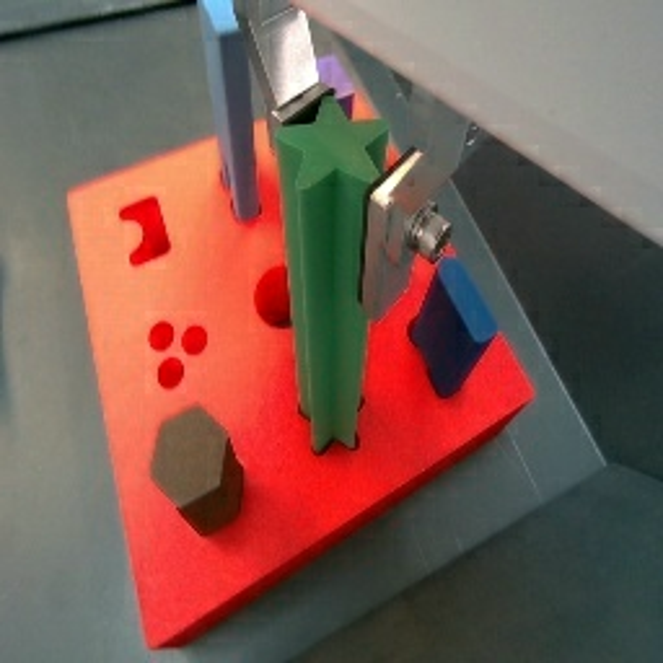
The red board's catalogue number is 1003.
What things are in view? Red board with holes, green, blue, purple and dark grey pegs, metal gripper
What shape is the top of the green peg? A five-pointed star
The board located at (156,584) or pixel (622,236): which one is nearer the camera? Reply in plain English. Of the board located at (156,584) and pixel (622,236), the lower depth value goes to the board located at (156,584).
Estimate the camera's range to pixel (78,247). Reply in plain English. The distance between the camera and pixel (78,247) comes out to 10.3 inches.
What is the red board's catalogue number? The red board's catalogue number is 1003.
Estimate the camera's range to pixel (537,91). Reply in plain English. Pixel (537,91) sits 2.6 inches from the camera.
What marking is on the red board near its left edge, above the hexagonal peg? Three small round holes
